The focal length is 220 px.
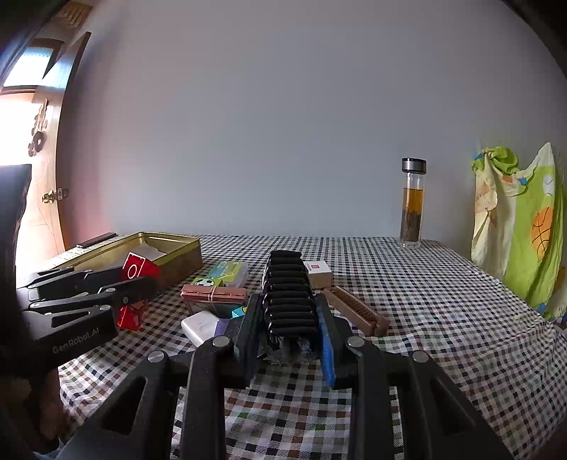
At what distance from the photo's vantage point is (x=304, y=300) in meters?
0.110

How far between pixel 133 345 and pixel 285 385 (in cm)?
16.1

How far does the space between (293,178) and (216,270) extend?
326 mm

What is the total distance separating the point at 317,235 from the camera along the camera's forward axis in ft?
1.842

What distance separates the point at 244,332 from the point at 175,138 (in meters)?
0.647

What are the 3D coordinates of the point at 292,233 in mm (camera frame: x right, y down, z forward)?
(15, -26, 568)

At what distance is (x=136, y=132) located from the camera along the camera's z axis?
537mm

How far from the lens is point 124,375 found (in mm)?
126

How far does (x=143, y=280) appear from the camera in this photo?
5.50 inches

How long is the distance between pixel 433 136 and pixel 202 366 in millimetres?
659

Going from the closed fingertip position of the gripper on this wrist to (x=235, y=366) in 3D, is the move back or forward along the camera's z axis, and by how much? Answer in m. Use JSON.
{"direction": "back", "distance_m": 0.062}

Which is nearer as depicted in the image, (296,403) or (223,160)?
(296,403)

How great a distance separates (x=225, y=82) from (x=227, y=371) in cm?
65.1

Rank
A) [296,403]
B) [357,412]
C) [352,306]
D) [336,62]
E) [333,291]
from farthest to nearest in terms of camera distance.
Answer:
[336,62], [333,291], [352,306], [296,403], [357,412]

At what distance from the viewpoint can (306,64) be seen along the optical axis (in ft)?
1.405

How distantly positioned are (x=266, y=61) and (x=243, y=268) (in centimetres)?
54.4

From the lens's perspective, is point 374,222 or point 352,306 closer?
point 352,306

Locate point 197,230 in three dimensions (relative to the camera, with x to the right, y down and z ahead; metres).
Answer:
(-0.262, -0.037, 0.605)

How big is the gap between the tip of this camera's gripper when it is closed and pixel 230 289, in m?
0.104

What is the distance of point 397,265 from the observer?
371 mm

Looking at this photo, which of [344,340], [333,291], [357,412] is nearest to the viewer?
[357,412]

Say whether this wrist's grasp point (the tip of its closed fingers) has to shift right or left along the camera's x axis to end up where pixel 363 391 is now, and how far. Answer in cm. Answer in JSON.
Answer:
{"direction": "right", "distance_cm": 2.1}

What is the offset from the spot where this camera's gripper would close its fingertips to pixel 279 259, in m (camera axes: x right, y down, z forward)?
(-0.005, -0.027, 0.004)

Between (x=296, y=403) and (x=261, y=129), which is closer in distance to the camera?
(x=296, y=403)

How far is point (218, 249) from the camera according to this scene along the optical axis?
464 mm

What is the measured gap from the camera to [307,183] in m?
0.527

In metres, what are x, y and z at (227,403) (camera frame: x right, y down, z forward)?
(-0.044, 0.119, 0.126)
